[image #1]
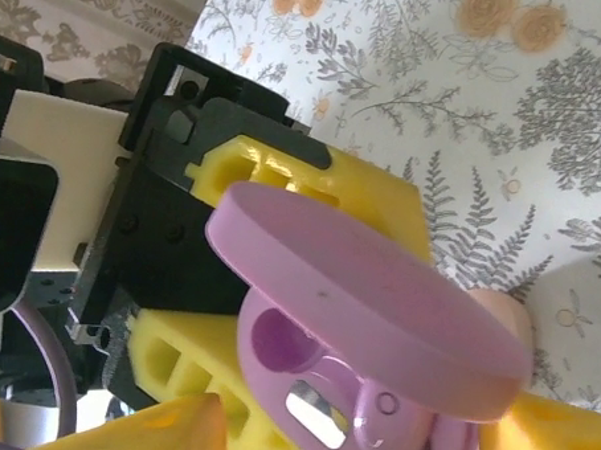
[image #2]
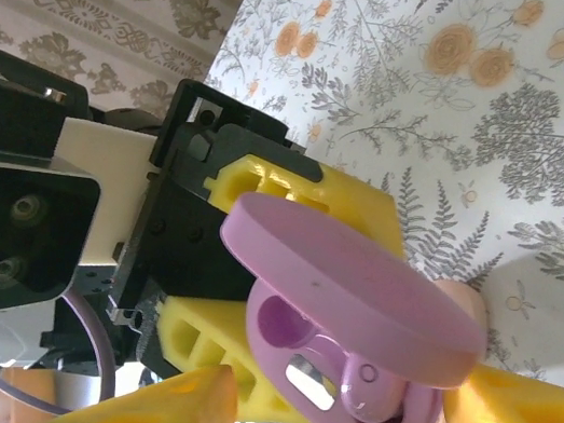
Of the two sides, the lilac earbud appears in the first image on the right.
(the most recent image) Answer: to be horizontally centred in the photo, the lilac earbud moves left.
